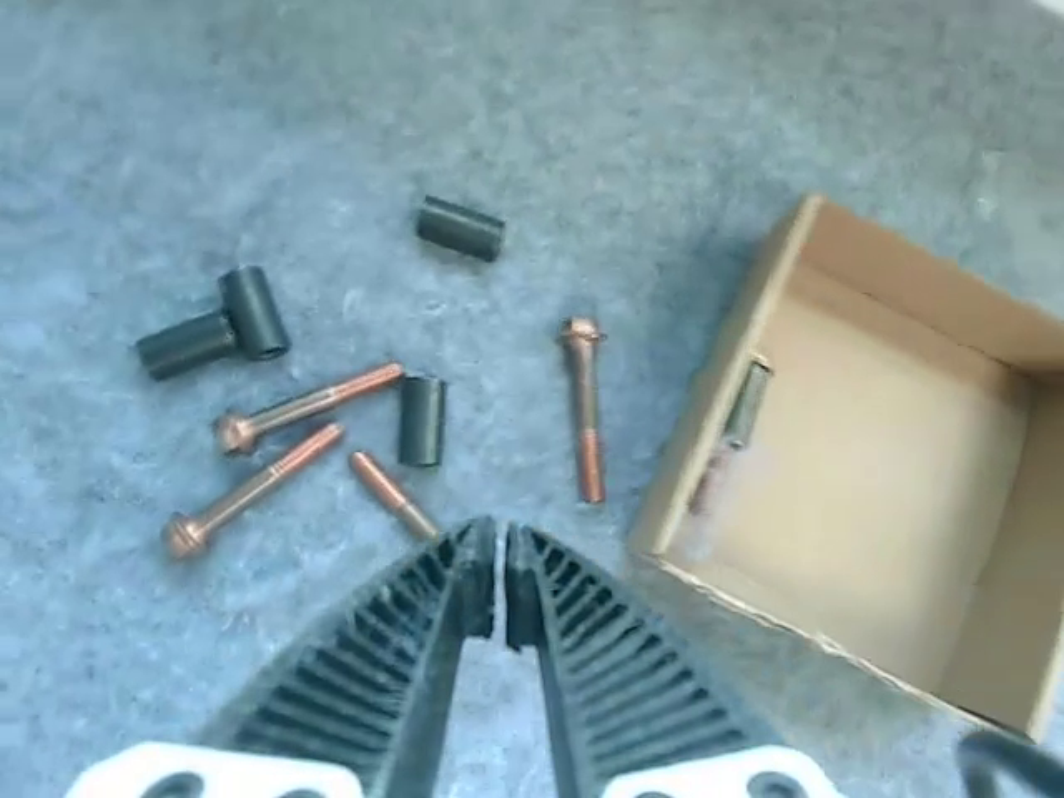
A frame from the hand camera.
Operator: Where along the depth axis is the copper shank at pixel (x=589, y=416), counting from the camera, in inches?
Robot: 12.0 in
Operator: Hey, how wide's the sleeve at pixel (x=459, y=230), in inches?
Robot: 0.7 in
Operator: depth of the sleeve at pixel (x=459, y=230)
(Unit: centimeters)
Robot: 30.4 cm
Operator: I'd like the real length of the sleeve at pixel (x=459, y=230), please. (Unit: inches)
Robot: 1.4 in
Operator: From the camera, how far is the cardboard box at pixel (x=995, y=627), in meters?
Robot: 0.303 m
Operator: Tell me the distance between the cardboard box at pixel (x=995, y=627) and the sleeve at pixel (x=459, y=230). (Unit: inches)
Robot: 10.6 in
